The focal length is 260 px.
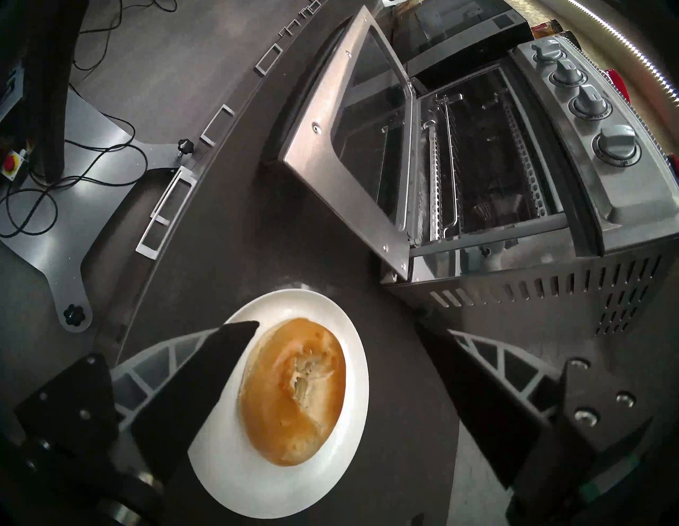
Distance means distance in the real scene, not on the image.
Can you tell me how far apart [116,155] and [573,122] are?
1137 mm

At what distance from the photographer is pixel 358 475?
0.833 feet

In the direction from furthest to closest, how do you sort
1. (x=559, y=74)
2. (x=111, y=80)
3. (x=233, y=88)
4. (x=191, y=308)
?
(x=233, y=88) → (x=111, y=80) → (x=559, y=74) → (x=191, y=308)

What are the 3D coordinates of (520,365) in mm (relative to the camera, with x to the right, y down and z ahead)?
(55, 32, 68)

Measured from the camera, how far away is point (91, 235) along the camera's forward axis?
2.164 feet

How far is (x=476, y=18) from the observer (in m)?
0.411

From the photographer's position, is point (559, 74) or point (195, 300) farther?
point (559, 74)

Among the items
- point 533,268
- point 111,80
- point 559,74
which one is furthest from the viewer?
point 111,80

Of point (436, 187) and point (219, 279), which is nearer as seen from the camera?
point (219, 279)

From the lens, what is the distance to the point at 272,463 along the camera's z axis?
0.163 meters

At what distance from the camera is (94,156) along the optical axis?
686mm

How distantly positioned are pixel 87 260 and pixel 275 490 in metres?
0.883

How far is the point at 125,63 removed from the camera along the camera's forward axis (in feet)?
2.752

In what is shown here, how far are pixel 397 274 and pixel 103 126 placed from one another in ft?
3.516

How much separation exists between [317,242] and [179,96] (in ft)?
4.026

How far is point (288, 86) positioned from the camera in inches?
11.42

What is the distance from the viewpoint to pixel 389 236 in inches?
10.41

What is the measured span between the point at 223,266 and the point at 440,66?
1.696 ft

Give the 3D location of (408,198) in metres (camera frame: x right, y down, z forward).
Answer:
(0.092, -0.074, 0.325)

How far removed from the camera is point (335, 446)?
0.730 ft

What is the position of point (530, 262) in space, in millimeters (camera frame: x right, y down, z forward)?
(177, 6, 216)

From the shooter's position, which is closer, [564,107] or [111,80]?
[564,107]

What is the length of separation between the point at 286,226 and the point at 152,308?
5.26 inches
